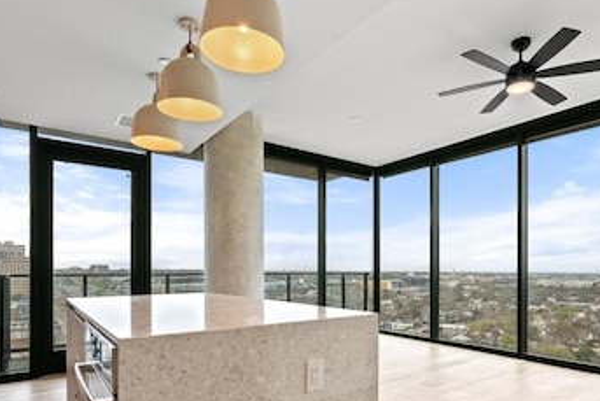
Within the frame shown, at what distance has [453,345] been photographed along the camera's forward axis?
5249 millimetres

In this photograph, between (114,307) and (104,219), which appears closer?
(114,307)

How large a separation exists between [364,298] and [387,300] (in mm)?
391

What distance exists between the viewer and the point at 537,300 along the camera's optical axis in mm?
4463

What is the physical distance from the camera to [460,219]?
5.55m

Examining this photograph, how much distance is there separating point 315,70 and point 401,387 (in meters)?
2.86

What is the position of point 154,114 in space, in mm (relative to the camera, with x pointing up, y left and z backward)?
(474, 856, -2669)

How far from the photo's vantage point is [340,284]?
648cm

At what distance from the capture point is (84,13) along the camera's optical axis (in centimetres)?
254

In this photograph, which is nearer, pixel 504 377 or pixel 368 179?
pixel 504 377

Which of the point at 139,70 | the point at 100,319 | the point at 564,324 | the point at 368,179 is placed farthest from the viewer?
the point at 368,179

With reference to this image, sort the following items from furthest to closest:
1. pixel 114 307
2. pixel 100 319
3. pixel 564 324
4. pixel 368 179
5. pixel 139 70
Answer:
pixel 368 179 → pixel 564 324 → pixel 139 70 → pixel 114 307 → pixel 100 319

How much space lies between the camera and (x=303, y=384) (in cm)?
146

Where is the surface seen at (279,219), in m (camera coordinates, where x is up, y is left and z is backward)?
(-0.35, 0.28, -6.15)

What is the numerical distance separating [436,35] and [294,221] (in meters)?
3.58

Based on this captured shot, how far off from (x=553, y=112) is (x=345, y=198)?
3.12 m

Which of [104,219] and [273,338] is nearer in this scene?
[273,338]

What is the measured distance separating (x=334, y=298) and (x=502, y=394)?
3.45 metres

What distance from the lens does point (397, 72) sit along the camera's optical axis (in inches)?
146

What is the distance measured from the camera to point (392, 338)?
592 cm

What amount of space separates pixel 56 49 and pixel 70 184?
2036 millimetres

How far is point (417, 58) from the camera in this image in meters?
3.45

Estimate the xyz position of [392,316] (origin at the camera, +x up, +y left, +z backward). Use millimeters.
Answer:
(-1908, -1514, -6374)
